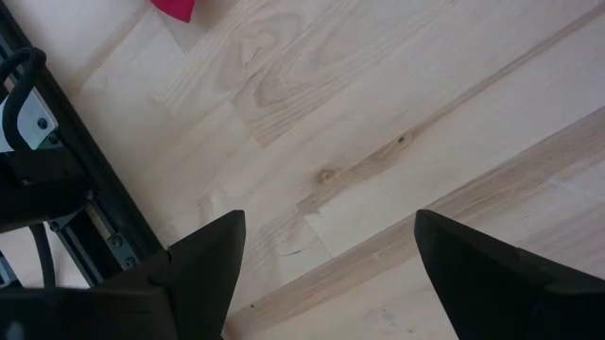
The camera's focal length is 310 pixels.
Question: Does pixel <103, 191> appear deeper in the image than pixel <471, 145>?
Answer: Yes

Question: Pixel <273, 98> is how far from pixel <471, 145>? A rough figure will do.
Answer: Approximately 5 inches

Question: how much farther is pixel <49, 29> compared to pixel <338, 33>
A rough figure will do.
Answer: Approximately 3 inches

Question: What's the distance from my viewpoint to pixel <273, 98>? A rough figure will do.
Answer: Approximately 9 inches

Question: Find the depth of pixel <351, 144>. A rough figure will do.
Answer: Approximately 8 inches

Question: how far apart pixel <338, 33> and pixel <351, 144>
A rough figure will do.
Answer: Approximately 3 inches

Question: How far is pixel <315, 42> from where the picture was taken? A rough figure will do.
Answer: Approximately 8 inches

